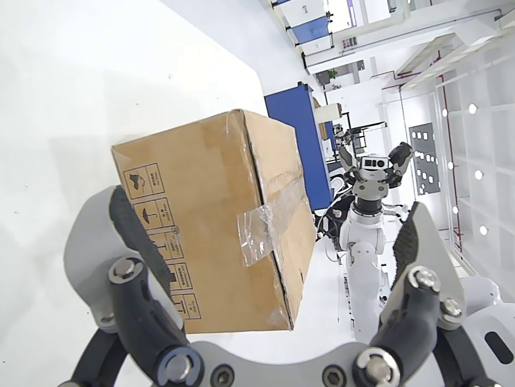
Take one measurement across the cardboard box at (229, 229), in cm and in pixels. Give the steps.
Real size ≈ 23.8 cm
Opposite edges: (197, 122), (259, 330)
Size in pixels = √((259 − 197)² + (330 − 122)²) = 217 px
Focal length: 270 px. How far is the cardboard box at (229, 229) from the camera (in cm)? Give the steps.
Distance = focal length × real size ÷ size in pixels = 270 × 23.8 ÷ 217 = 29.6 cm
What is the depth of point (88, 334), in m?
0.230
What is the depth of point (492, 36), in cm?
484.3
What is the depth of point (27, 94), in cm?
21.2
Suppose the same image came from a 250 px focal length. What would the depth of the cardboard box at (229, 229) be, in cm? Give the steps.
Distance = focal length × real size ÷ size in pixels = 250 × 23.8 ÷ 217 = 27.4 cm
